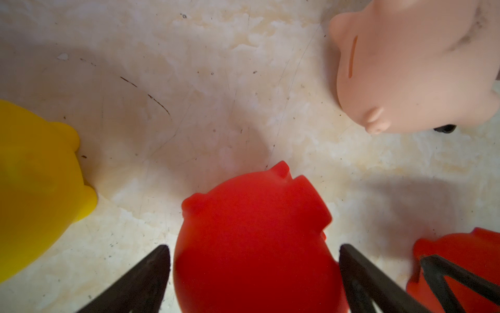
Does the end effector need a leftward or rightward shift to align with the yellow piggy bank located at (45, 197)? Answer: Left
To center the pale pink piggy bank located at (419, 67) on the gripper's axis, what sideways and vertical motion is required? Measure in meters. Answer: Right by 0.107 m; up by 0.084 m
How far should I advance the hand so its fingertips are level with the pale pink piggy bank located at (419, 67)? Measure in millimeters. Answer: 62 mm
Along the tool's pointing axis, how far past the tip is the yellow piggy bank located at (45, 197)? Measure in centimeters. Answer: 0.9 cm
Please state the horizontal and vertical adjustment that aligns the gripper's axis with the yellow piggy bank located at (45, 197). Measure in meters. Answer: Left by 0.106 m; up by 0.030 m
